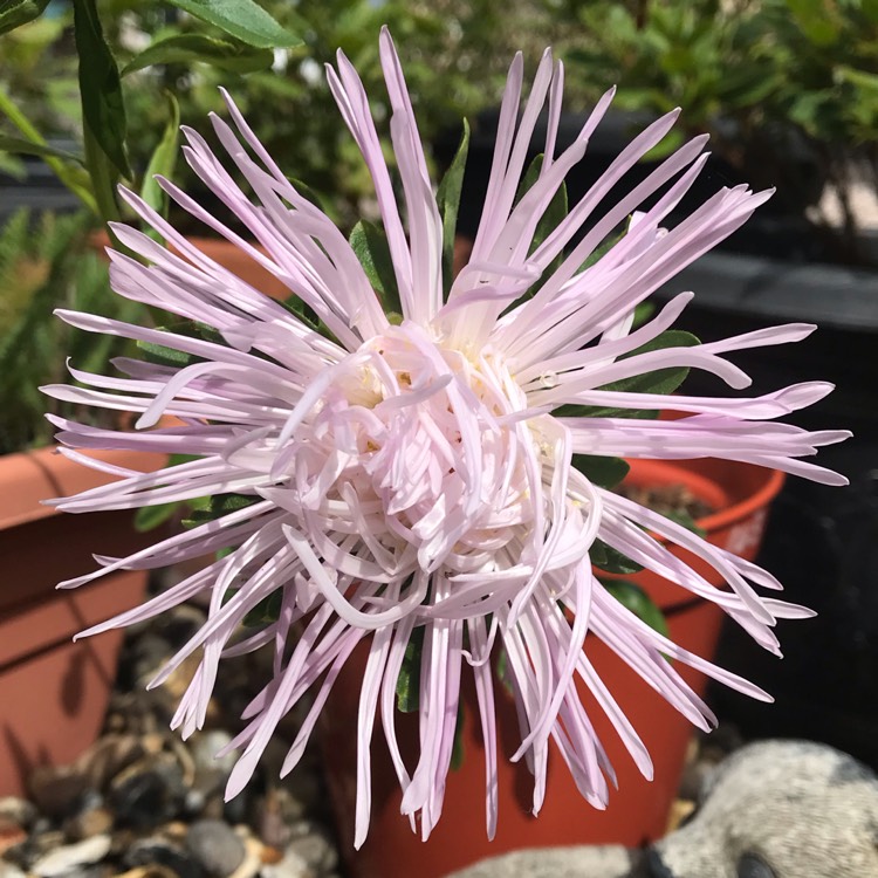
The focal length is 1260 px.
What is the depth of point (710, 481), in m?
0.357
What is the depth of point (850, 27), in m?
0.353
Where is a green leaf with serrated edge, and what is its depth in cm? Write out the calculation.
Position in the image: (452, 206)
Edge pixels: (443, 295), (464, 119)
Apparent size = √((464 − 443)² + (295 − 119)²) = 177 px
Physical size ≈ 2.8 cm
Distance from the camera = focal length × physical size / apparent size = 1260 × 2.8 / 177 = 19.9 cm
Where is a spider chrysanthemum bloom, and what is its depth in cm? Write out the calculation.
Position in the image: (433, 437)
Edge pixels: (187, 132), (697, 724)
Apparent size = √((697 − 187)² + (724 − 132)²) = 781 px
Physical size ≈ 11.5 cm
Distance from the camera = focal length × physical size / apparent size = 1260 × 11.5 / 781 = 18.6 cm
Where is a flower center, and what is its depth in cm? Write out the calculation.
Position in the image: (423, 455)
Edge pixels: (331, 385), (523, 535)
Apparent size = √((523 − 331)² + (535 − 385)²) = 244 px
Physical size ≈ 3.5 cm
Distance from the camera = focal length × physical size / apparent size = 1260 × 3.5 / 244 = 18.1 cm
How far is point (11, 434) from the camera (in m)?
0.342
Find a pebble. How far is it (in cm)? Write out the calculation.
Position in the image: (149, 791)
Edge pixels: (118, 818), (179, 766)
Apparent size = √((179 − 118)² + (818 − 766)²) = 80 px
Physical size ≈ 2.2 cm
Distance from the camera = focal length × physical size / apparent size = 1260 × 2.2 / 80 = 34.6 cm
